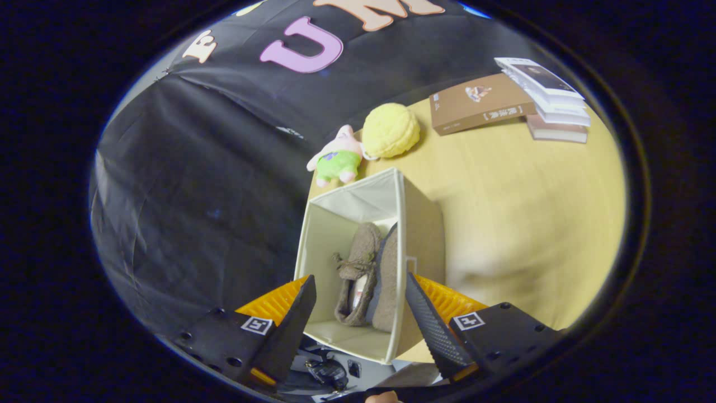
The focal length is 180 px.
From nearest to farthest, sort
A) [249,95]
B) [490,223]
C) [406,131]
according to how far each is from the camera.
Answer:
[490,223] → [406,131] → [249,95]

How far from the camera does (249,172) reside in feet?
2.507

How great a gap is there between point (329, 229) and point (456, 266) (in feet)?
0.864

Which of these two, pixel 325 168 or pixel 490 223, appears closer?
pixel 490 223

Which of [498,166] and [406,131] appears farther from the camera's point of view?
[406,131]

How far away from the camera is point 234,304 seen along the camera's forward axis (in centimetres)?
54.2

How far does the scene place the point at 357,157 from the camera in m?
0.545

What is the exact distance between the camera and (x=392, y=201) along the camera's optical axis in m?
0.319

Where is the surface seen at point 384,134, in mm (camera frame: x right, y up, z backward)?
(52, 205, -410)

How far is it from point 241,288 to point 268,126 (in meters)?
0.950

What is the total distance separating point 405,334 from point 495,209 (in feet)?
0.891

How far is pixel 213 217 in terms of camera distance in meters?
0.598

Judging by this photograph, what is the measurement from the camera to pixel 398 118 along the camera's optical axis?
394 mm

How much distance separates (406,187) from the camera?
0.733 ft

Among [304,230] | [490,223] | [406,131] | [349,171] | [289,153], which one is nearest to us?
[490,223]

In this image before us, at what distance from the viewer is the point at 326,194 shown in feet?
1.030

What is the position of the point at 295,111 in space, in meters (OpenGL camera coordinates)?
(-0.339, 0.564, -0.761)

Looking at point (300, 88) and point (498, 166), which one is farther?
point (300, 88)

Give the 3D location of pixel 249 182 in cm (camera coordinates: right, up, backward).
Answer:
(-54.8, 14.2, -76.0)

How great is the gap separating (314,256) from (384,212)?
0.566ft

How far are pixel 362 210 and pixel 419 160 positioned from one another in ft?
0.689

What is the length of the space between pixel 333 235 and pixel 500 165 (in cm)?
38.6

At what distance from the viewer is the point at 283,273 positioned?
2.651 feet
